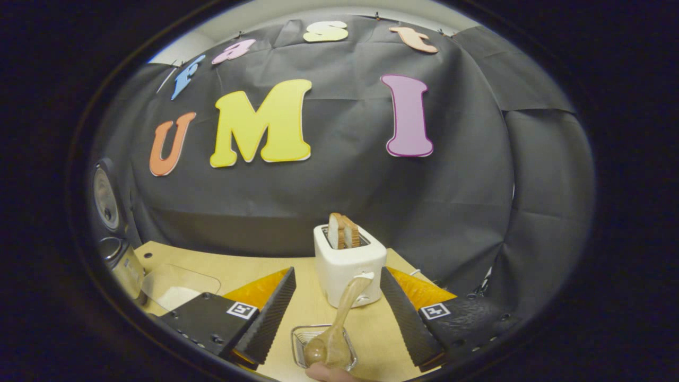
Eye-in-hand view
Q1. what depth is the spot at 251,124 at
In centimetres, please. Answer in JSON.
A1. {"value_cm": 44.6}

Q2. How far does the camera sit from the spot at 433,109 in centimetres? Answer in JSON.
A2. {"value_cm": 40.6}

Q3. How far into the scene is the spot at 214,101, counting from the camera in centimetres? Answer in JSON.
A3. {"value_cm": 42.7}

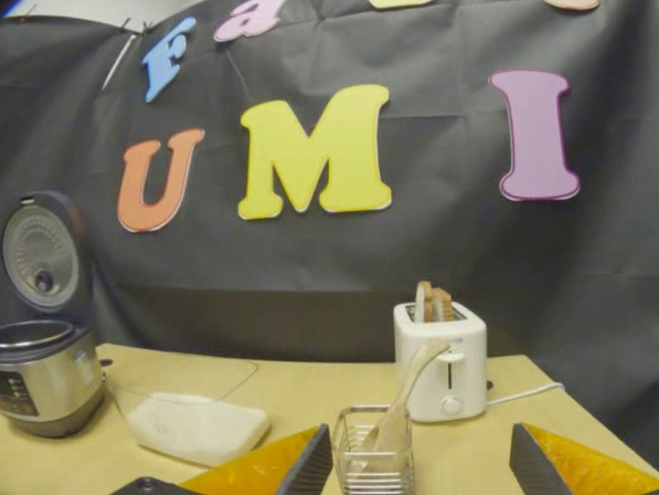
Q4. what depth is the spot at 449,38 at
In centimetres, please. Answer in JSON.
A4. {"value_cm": 67.8}

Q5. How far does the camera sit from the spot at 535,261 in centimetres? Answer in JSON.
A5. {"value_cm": 61.5}

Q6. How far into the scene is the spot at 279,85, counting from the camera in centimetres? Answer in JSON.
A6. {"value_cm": 82.7}

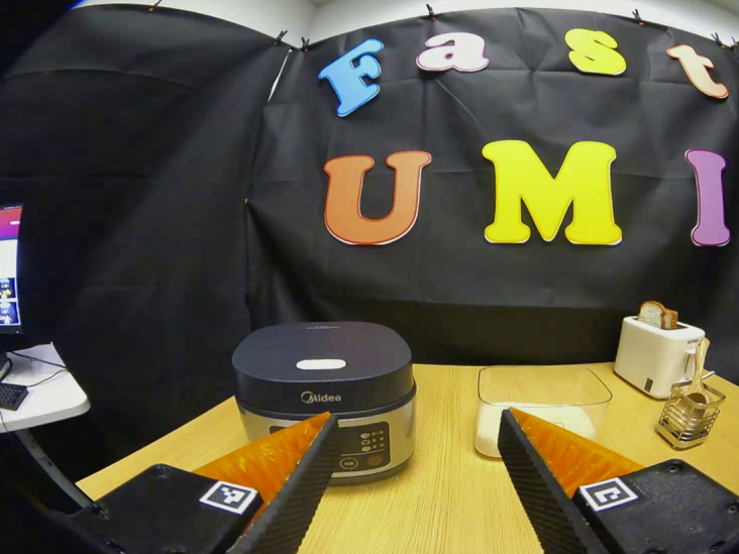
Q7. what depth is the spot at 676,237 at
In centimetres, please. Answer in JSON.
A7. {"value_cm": 47.3}

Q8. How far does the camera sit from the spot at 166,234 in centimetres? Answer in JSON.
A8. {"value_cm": 78.3}

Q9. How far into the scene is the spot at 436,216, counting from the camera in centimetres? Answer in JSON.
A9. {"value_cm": 75.7}

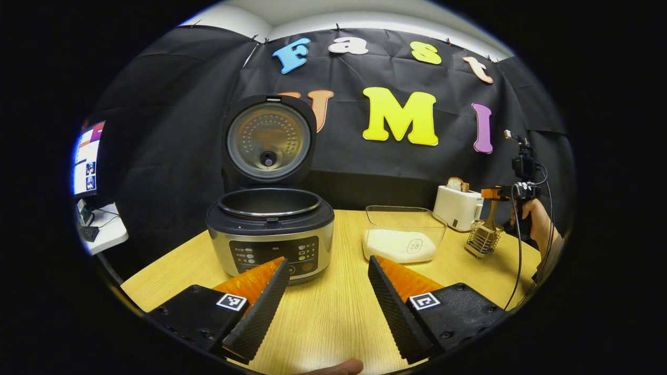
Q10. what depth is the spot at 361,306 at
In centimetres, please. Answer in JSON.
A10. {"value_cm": 18.5}

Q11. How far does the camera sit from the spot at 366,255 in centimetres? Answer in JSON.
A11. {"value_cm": 33.0}

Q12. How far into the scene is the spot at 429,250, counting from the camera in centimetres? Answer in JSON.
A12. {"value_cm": 29.0}

